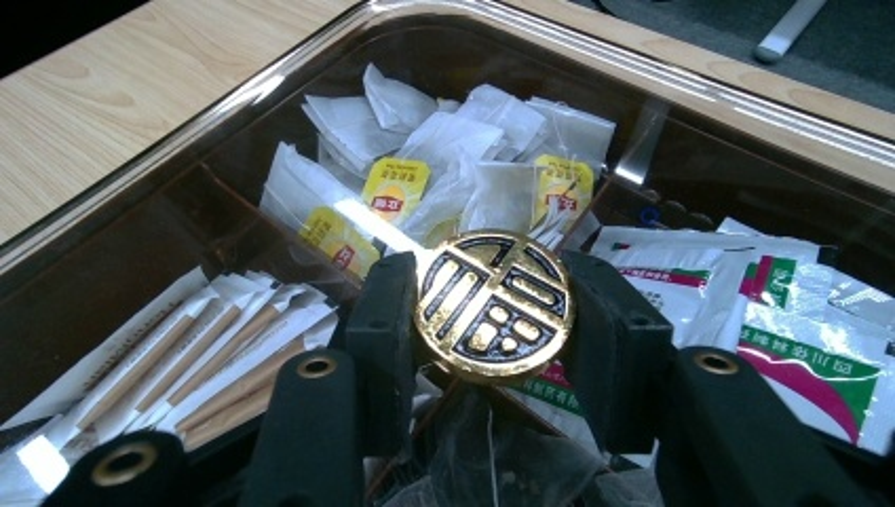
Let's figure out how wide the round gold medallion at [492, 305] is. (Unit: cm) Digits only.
3.0

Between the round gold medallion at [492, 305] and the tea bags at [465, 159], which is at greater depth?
tea bags

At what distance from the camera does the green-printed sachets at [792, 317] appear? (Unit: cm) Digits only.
14.3

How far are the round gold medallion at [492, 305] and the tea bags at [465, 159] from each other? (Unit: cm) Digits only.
9.1

